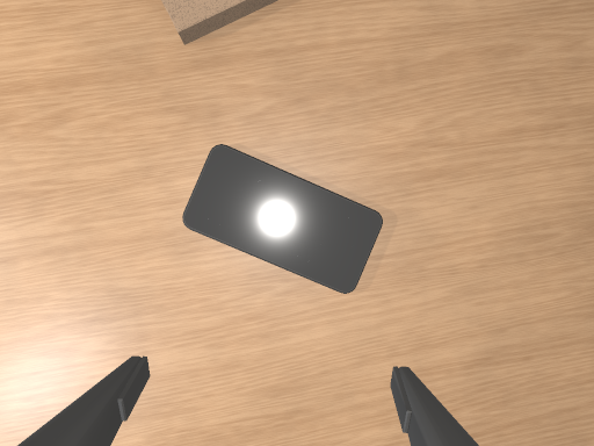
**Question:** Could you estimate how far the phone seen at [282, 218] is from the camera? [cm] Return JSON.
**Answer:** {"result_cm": 29.7}

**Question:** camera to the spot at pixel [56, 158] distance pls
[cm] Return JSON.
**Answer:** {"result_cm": 29.4}

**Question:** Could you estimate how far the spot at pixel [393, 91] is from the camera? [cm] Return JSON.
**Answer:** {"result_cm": 31.0}

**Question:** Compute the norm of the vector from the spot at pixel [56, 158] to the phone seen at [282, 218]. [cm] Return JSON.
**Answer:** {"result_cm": 18.6}

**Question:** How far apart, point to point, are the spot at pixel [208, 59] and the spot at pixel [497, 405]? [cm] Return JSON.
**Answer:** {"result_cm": 37.9}

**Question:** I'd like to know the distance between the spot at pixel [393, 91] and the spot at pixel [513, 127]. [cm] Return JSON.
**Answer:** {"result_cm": 10.8}

